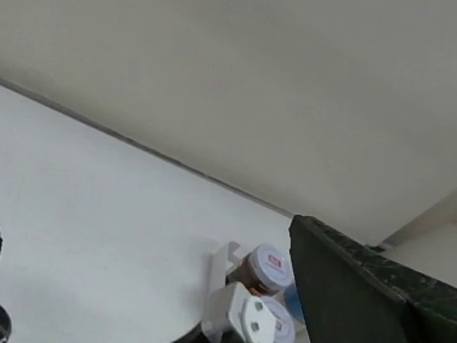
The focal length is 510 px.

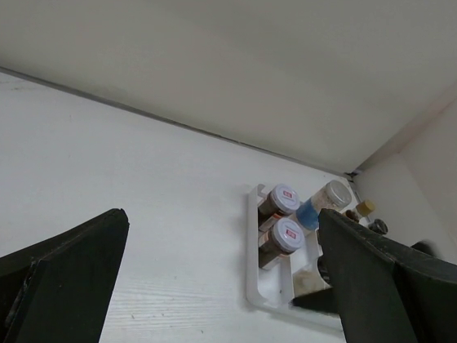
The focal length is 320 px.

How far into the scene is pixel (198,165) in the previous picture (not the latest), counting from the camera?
The estimated depth of pixel (198,165) in the previous picture (not the latest) from the camera is 87.4 centimeters.
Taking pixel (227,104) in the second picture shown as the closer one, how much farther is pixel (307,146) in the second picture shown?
The additional distance from the camera to pixel (307,146) in the second picture shown, beyond pixel (227,104) in the second picture shown, is 17.0 centimeters.
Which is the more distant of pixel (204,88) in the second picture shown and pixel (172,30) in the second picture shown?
Depth comparison of pixel (204,88) in the second picture shown and pixel (172,30) in the second picture shown: the farther is pixel (204,88) in the second picture shown.
